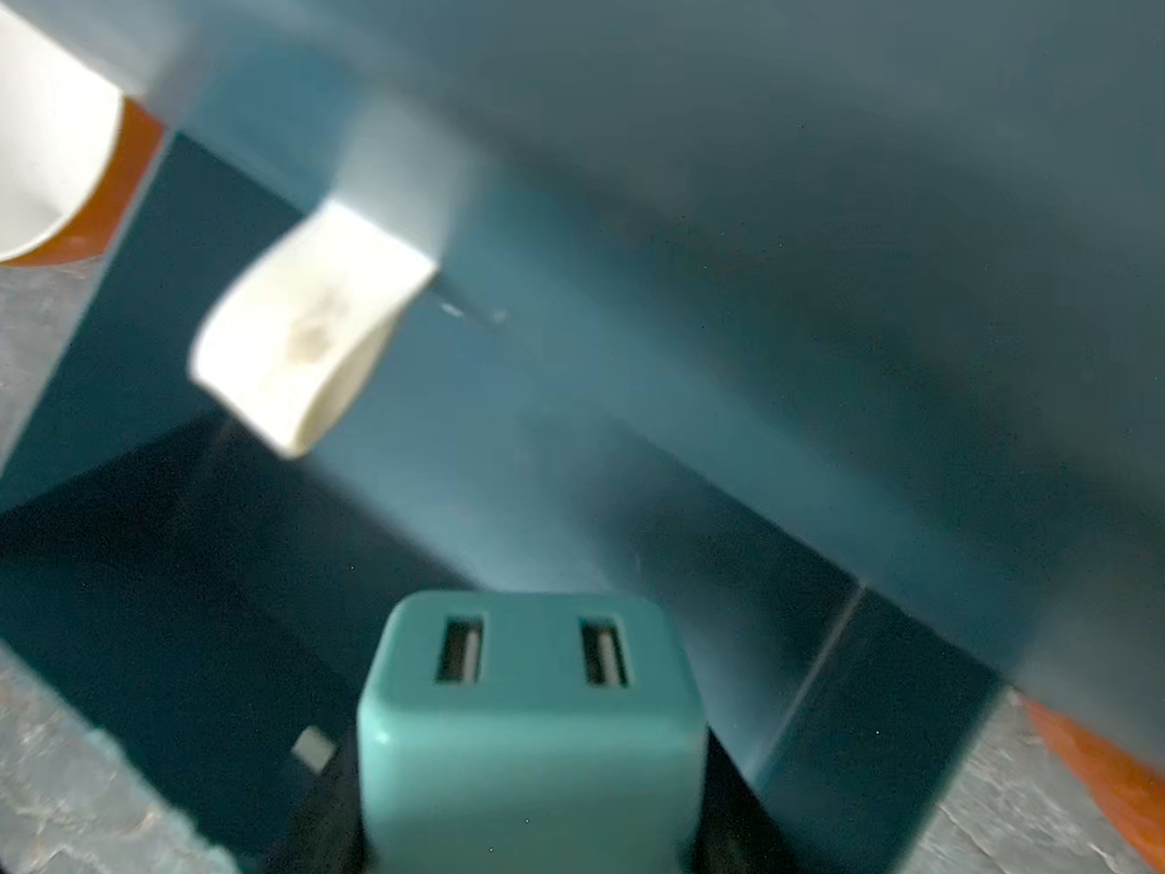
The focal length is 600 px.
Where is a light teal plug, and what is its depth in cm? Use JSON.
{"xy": [534, 728], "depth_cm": 6.3}
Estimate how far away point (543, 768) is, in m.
0.063
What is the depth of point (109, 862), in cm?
26.6
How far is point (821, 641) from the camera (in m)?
0.142
